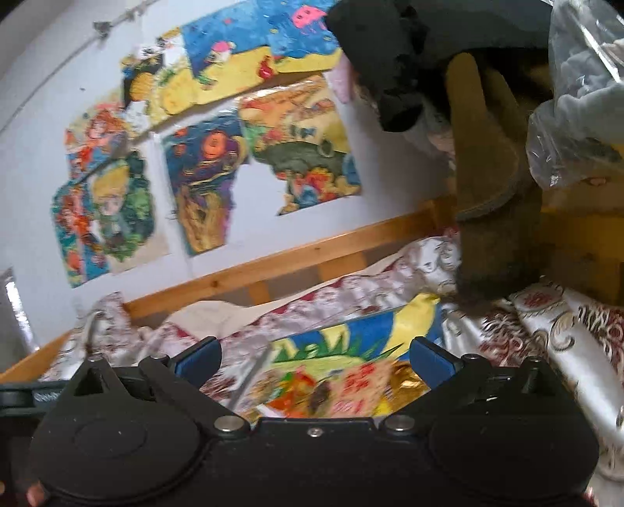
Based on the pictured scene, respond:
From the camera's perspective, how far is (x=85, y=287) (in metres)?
0.821

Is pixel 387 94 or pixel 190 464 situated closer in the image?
pixel 190 464

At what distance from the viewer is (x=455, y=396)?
65mm

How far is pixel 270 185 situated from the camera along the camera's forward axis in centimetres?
76.3

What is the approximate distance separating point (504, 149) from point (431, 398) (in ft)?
1.152

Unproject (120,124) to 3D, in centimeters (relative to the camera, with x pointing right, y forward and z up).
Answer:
(-63.4, 70.1, 46.9)

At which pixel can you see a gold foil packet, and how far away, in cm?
(405, 380), 34.7 cm

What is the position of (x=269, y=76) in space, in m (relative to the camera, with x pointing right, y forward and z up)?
(-0.132, 0.686, 0.542)

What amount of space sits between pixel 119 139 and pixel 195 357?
3.139ft

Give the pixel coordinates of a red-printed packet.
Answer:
[358,386]

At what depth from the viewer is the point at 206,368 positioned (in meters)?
0.113

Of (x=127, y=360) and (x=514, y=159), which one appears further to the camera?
(x=127, y=360)

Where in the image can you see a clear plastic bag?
[581,97]

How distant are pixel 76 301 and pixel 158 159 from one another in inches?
25.26

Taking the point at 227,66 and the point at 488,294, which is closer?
the point at 488,294

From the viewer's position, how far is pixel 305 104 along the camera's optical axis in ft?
2.345

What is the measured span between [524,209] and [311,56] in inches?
27.98

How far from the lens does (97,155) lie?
724 mm

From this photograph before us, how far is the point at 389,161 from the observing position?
74.4 centimetres

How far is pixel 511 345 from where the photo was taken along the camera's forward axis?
30.6 cm
